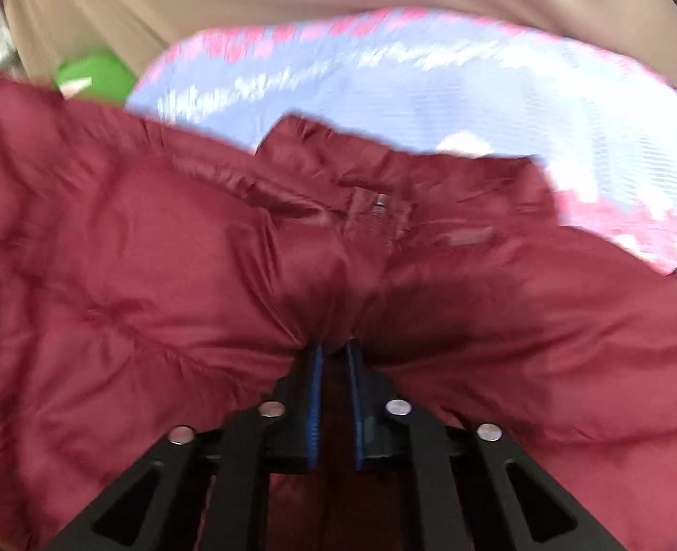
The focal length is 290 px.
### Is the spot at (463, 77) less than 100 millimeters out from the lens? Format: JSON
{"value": false}

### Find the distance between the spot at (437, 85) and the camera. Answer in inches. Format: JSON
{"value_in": 9}

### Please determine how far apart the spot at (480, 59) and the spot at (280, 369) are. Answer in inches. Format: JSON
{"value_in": 13}

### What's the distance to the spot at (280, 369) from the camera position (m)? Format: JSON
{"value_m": 0.13}

